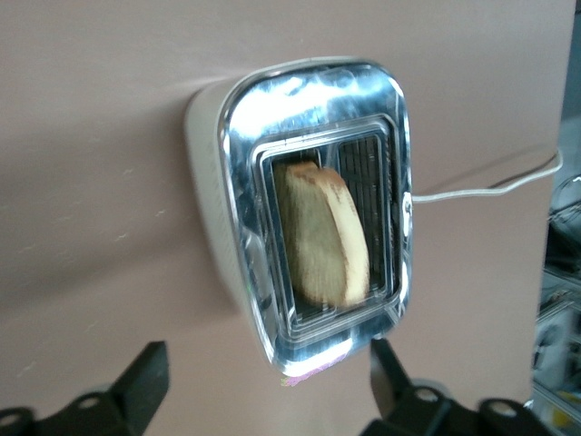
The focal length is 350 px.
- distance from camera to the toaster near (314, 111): 23.3 centimetres
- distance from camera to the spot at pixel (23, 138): 32.0 centimetres
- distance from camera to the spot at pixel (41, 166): 33.2 centimetres
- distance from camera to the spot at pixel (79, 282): 37.4 centimetres
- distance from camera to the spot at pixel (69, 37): 31.4 centimetres
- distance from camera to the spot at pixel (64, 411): 10.2 centimetres
